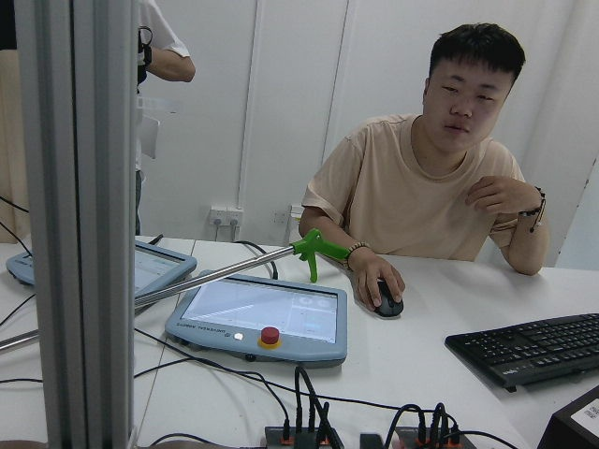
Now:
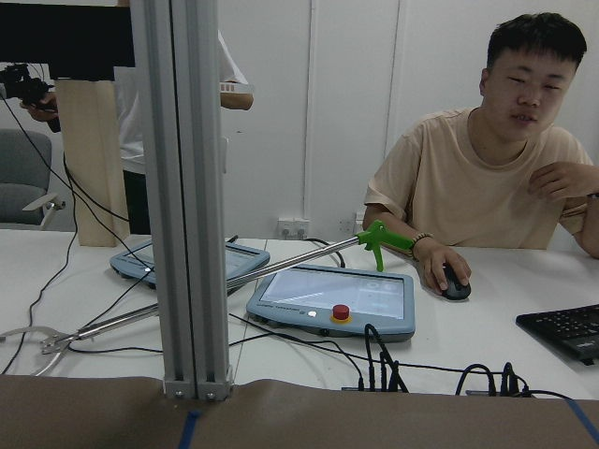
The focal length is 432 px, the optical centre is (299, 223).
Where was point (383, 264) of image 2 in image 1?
[317, 274]
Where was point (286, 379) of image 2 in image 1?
[205, 415]
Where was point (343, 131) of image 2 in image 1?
[284, 120]
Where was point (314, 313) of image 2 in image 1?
[240, 336]
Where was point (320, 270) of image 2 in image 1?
[251, 282]
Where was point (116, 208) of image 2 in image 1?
[18, 198]
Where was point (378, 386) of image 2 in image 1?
[305, 425]
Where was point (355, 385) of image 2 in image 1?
[280, 425]
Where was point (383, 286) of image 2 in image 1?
[316, 302]
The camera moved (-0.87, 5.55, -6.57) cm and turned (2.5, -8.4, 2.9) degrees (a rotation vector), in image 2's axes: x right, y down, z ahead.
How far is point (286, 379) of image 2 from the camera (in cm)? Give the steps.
In image 1: (205, 415)
Lens distortion: small
Without the rotation = (205, 415) rotated by (-2.5, 8.4, -2.9) degrees = (279, 437)
Parallax in y = 437 − 379 = 58 px
Pixels from centre = 437 − 223 = 214 px
Depth = (focal length × move down − pixels from centre × move ahead) / parallax = (432 × 5.55 − 214 × (-6.57)) / 58 = (2397.6 − (-1405.98)) / 58 = 3803.58 / 58 = 65.6 cm
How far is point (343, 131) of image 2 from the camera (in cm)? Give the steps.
In image 1: (284, 120)
Lens distortion: small
Without the rotation = (284, 120) rotated by (-2.5, 8.4, -2.9) degrees = (343, 139)
Parallax in y = 139 − 131 = 8 px, too small to triangulate
Depth ≈ 225.0 cm
